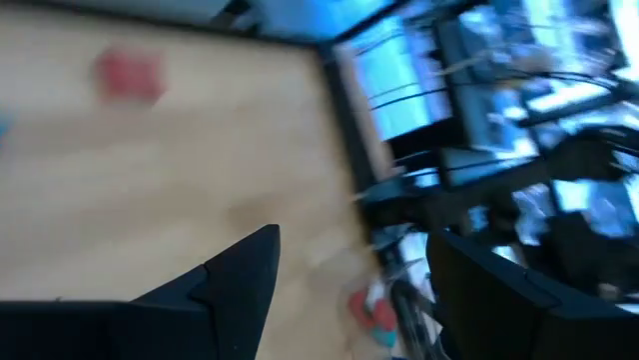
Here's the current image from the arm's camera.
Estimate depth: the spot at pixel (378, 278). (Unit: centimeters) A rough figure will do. Approximately 63cm.
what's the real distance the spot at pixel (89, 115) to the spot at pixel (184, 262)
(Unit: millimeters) Approximately 188mm.
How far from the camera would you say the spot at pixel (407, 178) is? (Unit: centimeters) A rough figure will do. Approximately 79cm.
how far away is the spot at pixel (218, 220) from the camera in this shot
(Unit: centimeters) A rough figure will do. Approximately 42cm.
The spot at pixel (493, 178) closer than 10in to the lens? No.
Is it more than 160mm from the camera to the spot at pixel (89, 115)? Yes.
